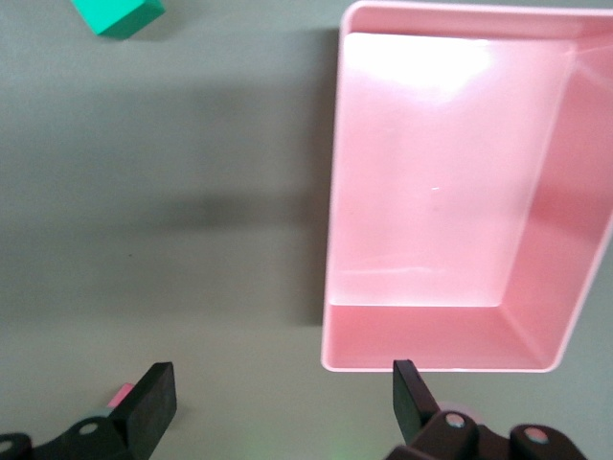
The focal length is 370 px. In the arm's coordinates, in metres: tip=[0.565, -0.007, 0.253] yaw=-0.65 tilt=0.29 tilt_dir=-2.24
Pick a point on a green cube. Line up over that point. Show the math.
Green cube: pixel (111, 18)
Spot straight below the gripper: (296, 193)
Gap right in the picture ≈ -0.137 m
Gap up in the picture ≈ 0.160 m
Picture right, in the arm's axes = (cos(yaw), sin(yaw)) = (cos(-0.65), sin(-0.65)) = (0.796, -0.605)
Picture up, in the arm's axes = (-sin(yaw), cos(yaw)) = (0.605, 0.796)
Move = gap right × picture right + gap up × picture up = -0.137 × (0.796, -0.605) + 0.160 × (0.605, 0.796) = (-0.012, 0.210) m
Target = tip + move = (0.565, -0.007) + (-0.012, 0.210) = (0.553, 0.203) m
Distance to move = √((-0.012)² + 0.210²) = 0.210 m
Lined up before moving (within 0.02 m)? 0.210 ≥ 0.02, so no
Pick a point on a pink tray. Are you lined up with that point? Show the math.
Pink tray: pixel (471, 206)
Spot straight below the gripper: (296, 193)
Gap right in the picture ≈ 0.192 m
Gap up in the picture ≈ -0.018 m
Picture right, in the arm's axes = (cos(yaw), sin(yaw)) = (cos(-0.65), sin(-0.65)) = (0.796, -0.605)
Picture up, in the arm's axes = (-sin(yaw), cos(yaw)) = (0.605, 0.796)
Move = gap right × picture right + gap up × picture up = 0.192 × (0.796, -0.605) + (-0.018) × (0.605, 0.796) = (0.142, -0.130) m
Target = tip + move = (0.565, -0.007) + (0.142, -0.130) = (0.707, -0.137) m
Distance to move = √(0.142² + (-0.130)²) = 0.193 m
Lined up (within 0.02 m)? 0.193 ≥ 0.02, so no
